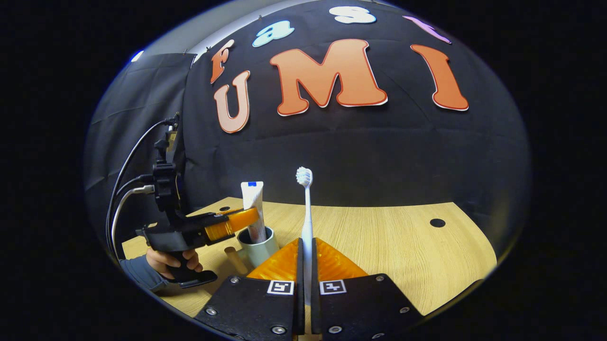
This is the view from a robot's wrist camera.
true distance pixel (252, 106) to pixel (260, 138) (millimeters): 173
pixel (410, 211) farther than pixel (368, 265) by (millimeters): 157
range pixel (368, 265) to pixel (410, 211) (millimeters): 290
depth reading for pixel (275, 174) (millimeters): 651
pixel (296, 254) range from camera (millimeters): 116
